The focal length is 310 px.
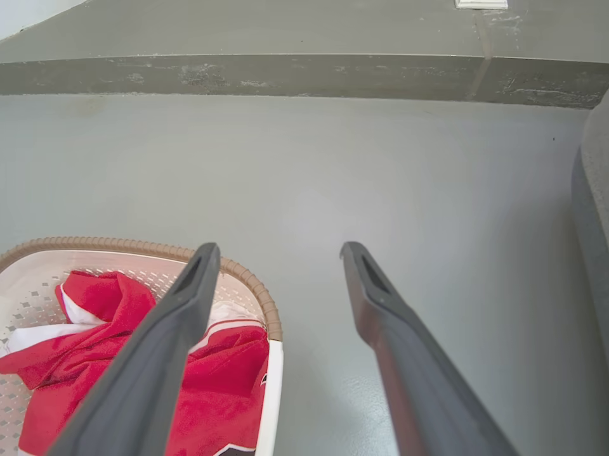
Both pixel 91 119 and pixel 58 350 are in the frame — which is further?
pixel 91 119

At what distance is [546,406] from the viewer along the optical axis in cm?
29.3

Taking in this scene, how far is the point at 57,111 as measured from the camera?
53.9 centimetres

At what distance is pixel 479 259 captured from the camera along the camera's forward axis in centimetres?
36.2

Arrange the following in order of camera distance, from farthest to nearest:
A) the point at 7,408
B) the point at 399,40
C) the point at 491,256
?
the point at 399,40 > the point at 491,256 > the point at 7,408

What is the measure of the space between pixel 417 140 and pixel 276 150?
19.8 centimetres

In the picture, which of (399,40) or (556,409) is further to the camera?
(399,40)

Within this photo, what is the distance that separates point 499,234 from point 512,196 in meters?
0.058

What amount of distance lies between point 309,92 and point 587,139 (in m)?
0.350

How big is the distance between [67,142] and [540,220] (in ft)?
2.329

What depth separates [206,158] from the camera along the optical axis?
45.8 cm

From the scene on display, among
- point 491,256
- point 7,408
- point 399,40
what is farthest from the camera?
point 399,40

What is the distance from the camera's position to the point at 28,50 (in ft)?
1.733

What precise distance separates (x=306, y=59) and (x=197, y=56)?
0.566 ft

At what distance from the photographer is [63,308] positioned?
279mm

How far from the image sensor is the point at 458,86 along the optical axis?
0.464m

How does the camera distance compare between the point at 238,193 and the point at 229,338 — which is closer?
the point at 229,338

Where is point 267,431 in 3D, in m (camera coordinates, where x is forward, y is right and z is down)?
(0.164, -0.020, 0.109)

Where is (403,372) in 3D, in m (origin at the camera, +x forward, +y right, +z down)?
(0.068, 0.021, 0.031)

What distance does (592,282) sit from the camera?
298 mm

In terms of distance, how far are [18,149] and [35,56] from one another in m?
0.184

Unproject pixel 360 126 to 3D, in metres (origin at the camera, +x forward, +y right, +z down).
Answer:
(0.469, 0.082, -0.150)

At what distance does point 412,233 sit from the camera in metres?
0.382
